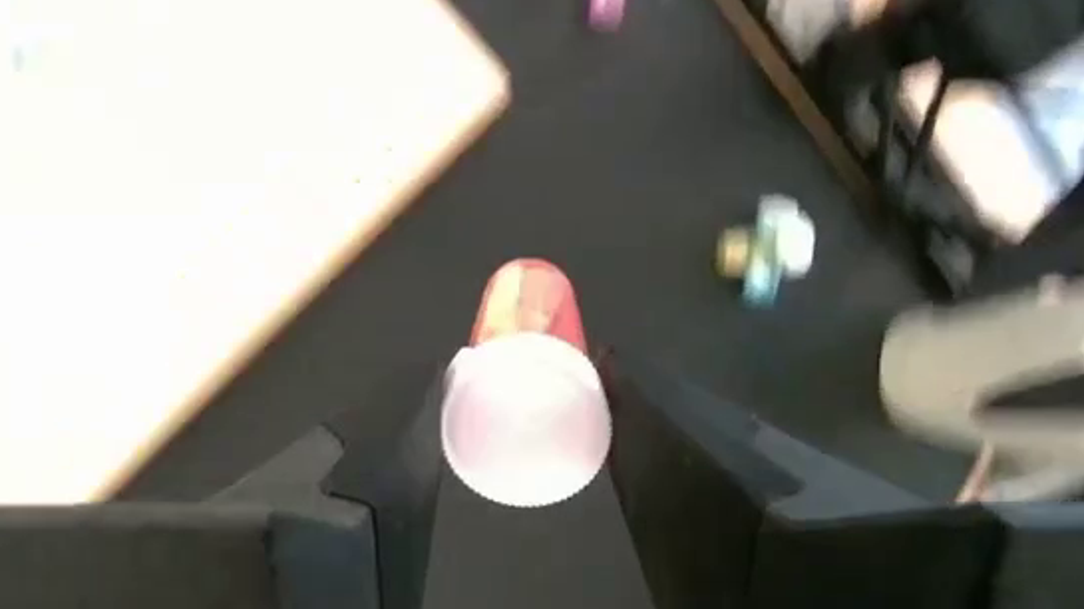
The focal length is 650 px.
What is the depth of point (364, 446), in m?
0.07
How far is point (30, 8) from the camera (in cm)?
27.2
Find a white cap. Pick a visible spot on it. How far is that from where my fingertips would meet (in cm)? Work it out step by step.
Where the fingertips would meet: at (520, 374), depth ≈ 11.0 cm
White cap: at (524, 403), depth ≈ 9.2 cm
Forward = object depth - fingertip depth = 9.2 - 11.0 = -1.8 cm
Right of the fingertips ≈ -0.1 cm
Down from the fingertips ≈ 0.1 cm
Distance = √(forward² + right² + down²) = √((-1.8)² + (-0.1)² + 0.1²) = 1.8 cm
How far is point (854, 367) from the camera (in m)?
0.50
